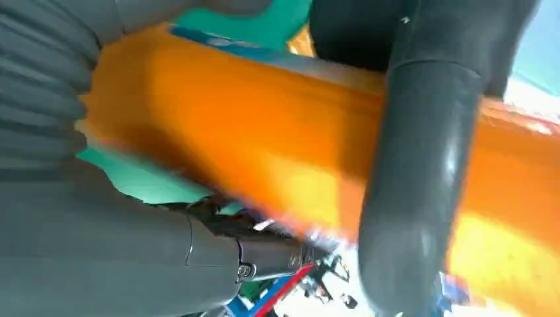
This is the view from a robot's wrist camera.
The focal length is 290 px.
If I drew a straight line from the surface at x=123, y=162 to the surface at x=265, y=22, how long would it be?
[a] 502 mm
[b] 251 mm
[c] 1005 mm
b
What's the range from the camera to the surface at x=149, y=185?
[a] 409 mm
[b] 780 mm
a
How far is the surface at x=245, y=35 from the surface at x=149, y=185?
[a] 247 mm
[b] 489 mm
[c] 63 mm
[d] 124 mm
a
Work out how far the surface at x=245, y=35 is from the camera's viewpoint.
[a] 359 mm
[b] 2740 mm
[c] 1392 mm
[d] 707 mm
a
Taking 800 mm as the threshold, is the surface at x=265, y=22 beyond it from the camera?
[a] Yes
[b] No
b
How far off is the surface at x=123, y=162 from whoever took this picture?
[a] 1259 mm
[b] 346 mm
[c] 660 mm
b
